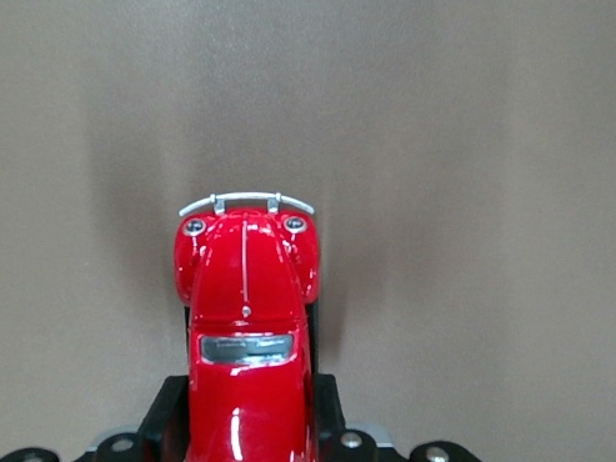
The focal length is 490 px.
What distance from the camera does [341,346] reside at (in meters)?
0.168

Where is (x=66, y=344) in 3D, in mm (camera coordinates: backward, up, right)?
(-163, -39, -83)

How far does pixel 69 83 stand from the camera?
14.9cm

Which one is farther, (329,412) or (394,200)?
(394,200)

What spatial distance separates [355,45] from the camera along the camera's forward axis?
0.501 ft

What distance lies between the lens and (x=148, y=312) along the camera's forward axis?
16.3cm

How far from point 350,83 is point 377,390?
4.13 inches

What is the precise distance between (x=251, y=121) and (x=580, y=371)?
0.466 ft

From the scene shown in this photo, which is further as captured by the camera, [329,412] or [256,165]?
[256,165]

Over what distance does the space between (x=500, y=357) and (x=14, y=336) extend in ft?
0.552

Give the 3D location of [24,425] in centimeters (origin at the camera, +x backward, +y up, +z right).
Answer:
(-16.7, -6.9, -10.1)

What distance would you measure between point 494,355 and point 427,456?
0.072m

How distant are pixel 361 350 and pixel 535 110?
9.8cm

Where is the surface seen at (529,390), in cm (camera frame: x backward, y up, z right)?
(-17.4, -5.6, 7.7)

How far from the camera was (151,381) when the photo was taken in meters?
0.167

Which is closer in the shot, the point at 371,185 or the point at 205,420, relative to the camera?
the point at 205,420

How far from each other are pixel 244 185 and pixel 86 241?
56 millimetres

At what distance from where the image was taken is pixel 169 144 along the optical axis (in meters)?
0.154

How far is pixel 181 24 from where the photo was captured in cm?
14.8

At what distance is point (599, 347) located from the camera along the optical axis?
0.173 meters

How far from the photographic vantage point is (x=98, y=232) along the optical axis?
0.517 ft
